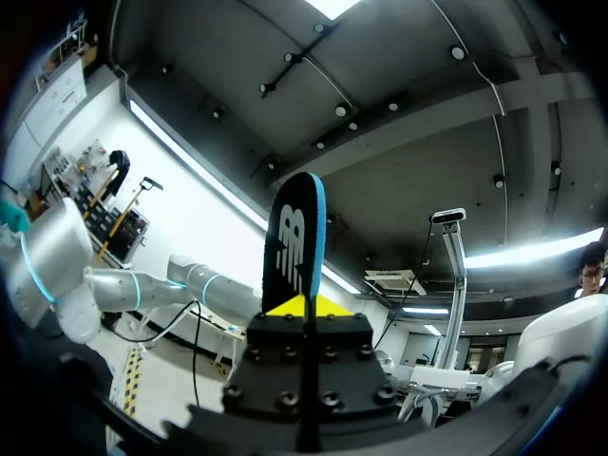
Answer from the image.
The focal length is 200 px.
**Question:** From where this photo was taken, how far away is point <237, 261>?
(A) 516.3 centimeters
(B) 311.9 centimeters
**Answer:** B

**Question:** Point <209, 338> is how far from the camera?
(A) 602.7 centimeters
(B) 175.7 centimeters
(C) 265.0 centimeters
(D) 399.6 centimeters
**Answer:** C

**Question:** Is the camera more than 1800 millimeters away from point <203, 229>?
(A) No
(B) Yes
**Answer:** B

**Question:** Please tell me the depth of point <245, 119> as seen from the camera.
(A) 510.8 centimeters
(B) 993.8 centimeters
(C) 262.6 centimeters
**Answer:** C

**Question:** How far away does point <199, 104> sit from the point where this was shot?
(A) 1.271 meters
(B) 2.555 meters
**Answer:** B

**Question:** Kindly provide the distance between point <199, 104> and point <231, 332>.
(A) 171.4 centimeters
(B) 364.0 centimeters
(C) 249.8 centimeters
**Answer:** B

